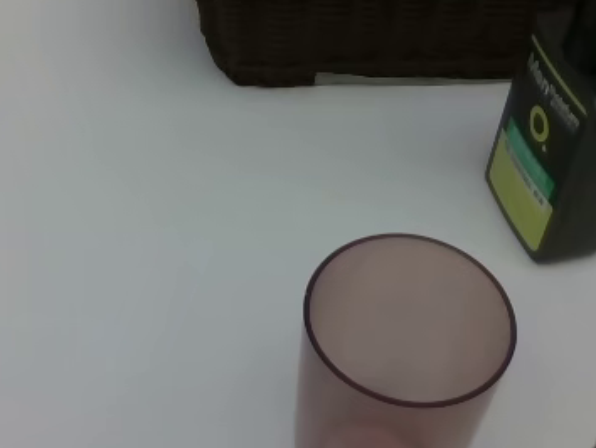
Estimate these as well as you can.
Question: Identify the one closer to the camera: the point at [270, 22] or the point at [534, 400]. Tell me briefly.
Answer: The point at [534, 400], by the look of it.

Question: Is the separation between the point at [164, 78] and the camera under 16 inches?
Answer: No

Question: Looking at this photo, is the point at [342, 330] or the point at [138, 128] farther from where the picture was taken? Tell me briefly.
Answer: the point at [138, 128]

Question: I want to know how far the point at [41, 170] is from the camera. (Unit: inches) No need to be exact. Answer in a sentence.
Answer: It's 19 inches away.

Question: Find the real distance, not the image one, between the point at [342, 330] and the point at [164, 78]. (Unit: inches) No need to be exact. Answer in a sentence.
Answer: It comes to 9 inches.

